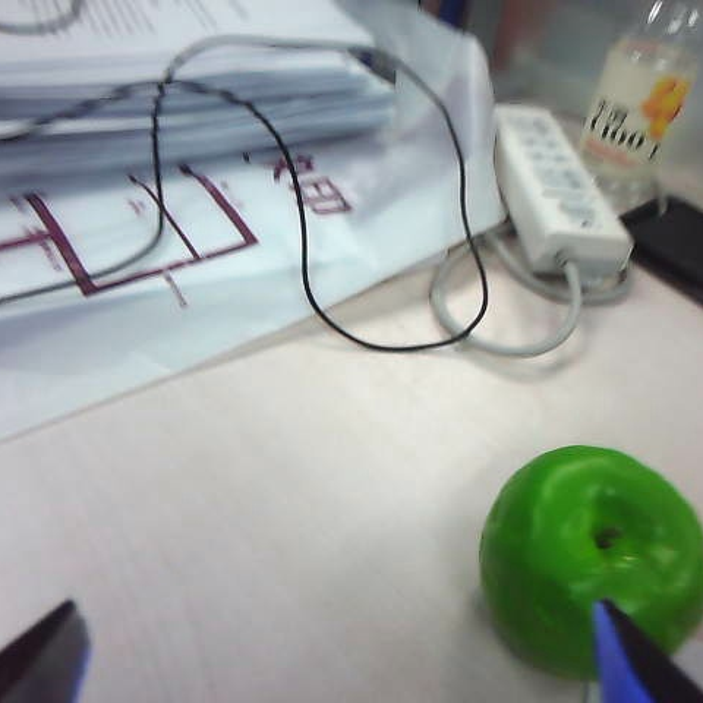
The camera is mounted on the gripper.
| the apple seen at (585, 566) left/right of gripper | Right. |
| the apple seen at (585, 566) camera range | 214 mm. |
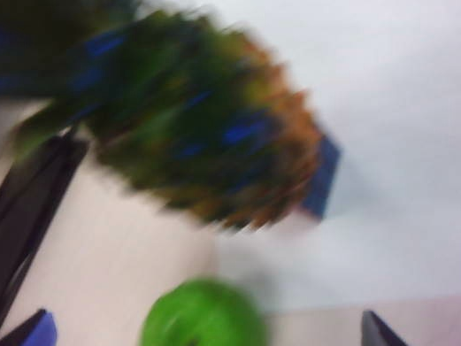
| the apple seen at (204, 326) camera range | 234 mm. |
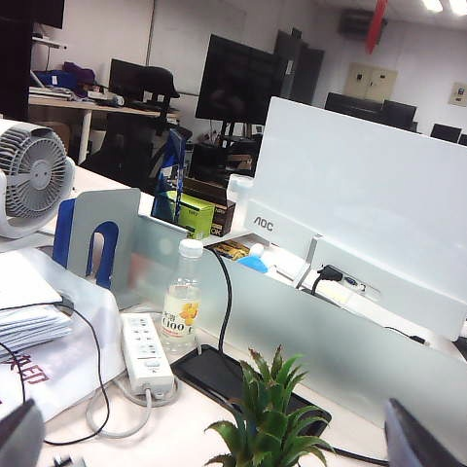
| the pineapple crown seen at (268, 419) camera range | 323 mm. |
